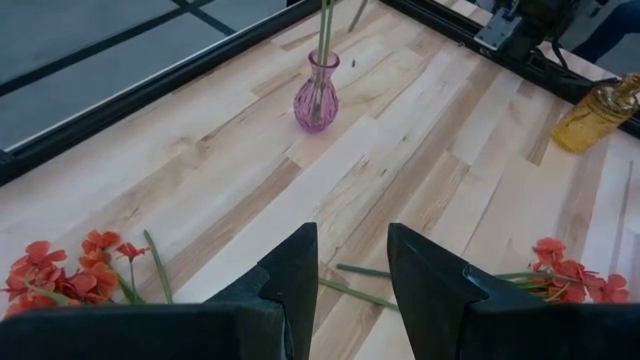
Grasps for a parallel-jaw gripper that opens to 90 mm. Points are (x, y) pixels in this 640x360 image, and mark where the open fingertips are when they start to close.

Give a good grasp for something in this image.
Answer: [[125, 270], [145, 243]]

